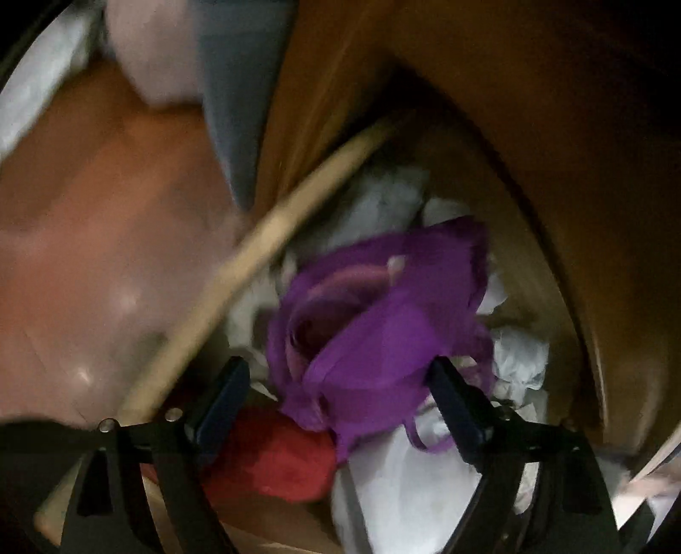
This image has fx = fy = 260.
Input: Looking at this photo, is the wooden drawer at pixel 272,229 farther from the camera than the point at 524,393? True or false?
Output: False.
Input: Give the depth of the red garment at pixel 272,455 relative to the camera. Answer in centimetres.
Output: 9.7 centimetres.
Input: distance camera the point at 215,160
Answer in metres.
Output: 0.384 metres.
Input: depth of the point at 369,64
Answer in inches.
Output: 2.6 inches.
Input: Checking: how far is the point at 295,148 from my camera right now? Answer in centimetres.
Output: 11.5 centimetres.
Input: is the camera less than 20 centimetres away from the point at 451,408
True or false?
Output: True.
